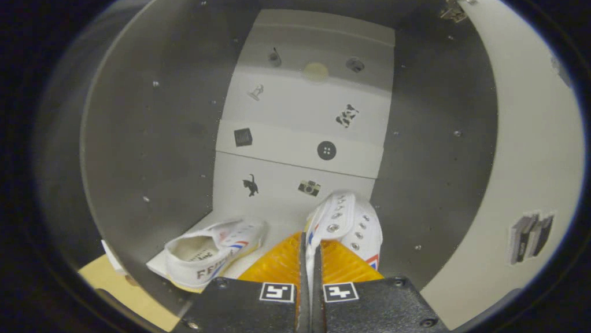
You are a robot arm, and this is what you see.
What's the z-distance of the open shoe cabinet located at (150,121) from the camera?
0.171 m
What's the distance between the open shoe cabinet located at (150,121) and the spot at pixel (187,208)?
0.193 m
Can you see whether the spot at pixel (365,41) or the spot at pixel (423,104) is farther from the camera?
the spot at pixel (365,41)
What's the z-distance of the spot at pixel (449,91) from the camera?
0.153 m
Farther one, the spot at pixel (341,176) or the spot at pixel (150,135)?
the spot at pixel (341,176)
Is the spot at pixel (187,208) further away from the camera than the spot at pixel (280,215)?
no
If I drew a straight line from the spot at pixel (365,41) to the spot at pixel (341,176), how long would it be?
0.359 m
